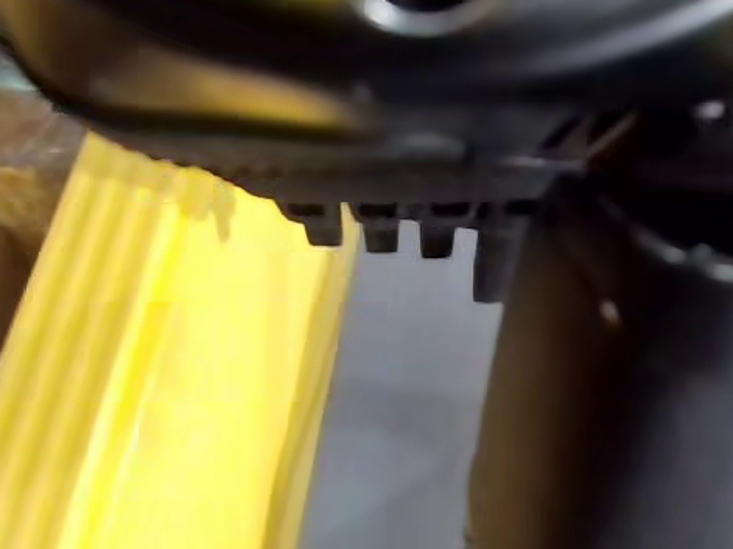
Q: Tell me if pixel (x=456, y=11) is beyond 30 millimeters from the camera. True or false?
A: true
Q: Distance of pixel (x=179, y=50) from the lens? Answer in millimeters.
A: 49 millimeters
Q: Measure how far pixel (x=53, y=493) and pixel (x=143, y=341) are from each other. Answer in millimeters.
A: 57 millimeters
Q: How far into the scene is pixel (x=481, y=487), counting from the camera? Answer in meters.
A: 0.070 meters
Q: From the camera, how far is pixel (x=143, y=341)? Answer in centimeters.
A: 18.5 centimeters
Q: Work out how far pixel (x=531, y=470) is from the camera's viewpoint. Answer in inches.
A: 2.3 inches
